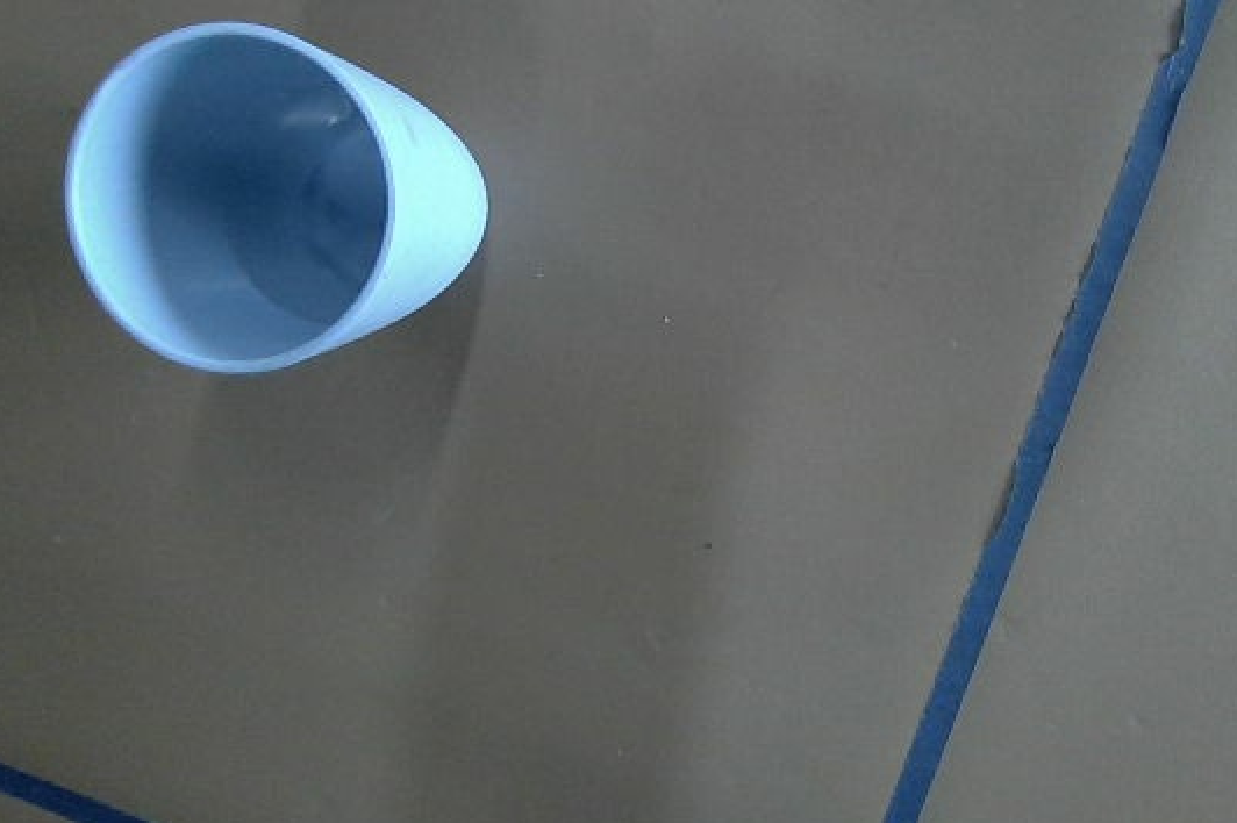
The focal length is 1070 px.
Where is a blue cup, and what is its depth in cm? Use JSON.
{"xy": [268, 203], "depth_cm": 31.5}
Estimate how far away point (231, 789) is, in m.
0.363
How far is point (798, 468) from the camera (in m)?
0.340
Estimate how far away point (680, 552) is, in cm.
34.5
